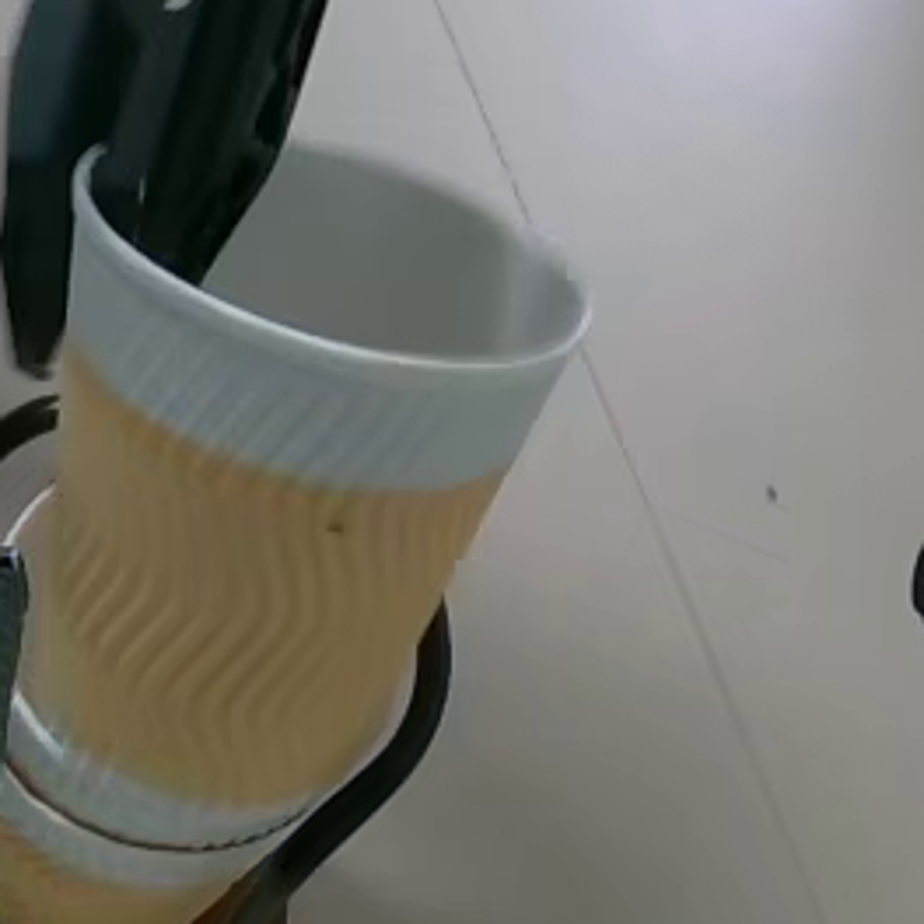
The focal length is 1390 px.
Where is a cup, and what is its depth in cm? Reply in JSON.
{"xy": [292, 432], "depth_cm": 16.9}
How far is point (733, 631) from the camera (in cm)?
43.0
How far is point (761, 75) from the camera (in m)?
0.66
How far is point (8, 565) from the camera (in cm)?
10.2
